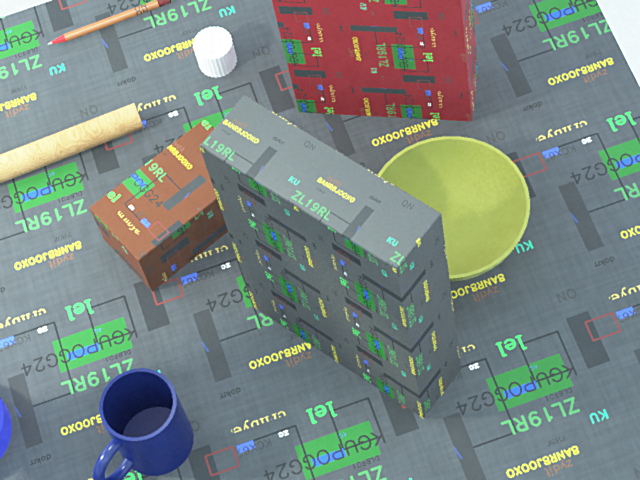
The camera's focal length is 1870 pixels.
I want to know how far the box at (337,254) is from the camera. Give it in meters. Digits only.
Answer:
1.41
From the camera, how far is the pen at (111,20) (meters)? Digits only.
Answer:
1.83
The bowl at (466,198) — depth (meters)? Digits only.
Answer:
1.69
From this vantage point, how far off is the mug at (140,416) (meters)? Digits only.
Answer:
1.63
